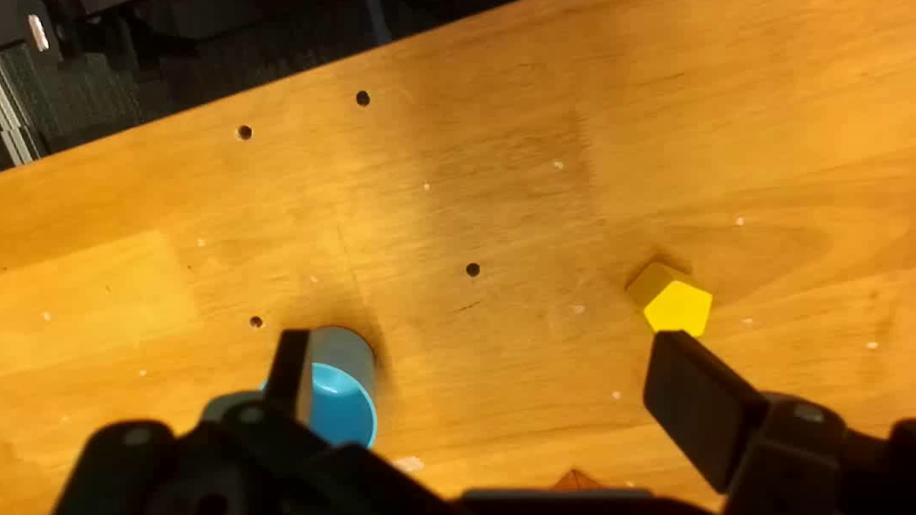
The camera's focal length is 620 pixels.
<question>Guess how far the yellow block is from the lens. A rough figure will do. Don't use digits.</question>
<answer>thirty-nine centimetres</answer>
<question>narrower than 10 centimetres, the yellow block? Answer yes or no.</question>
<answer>yes</answer>
